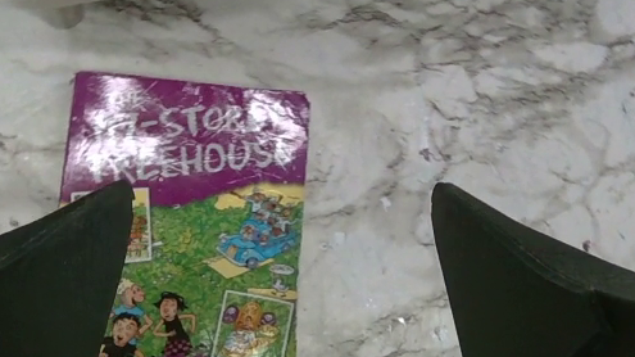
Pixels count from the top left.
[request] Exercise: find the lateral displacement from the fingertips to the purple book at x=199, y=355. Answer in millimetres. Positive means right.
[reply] -48
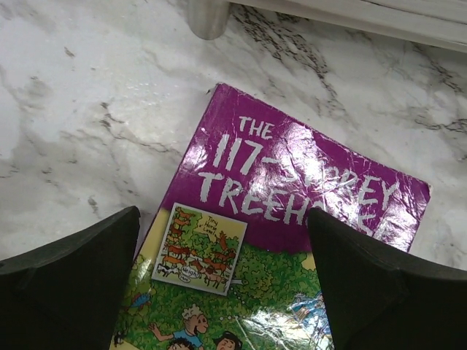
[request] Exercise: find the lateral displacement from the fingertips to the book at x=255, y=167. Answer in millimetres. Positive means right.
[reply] +17
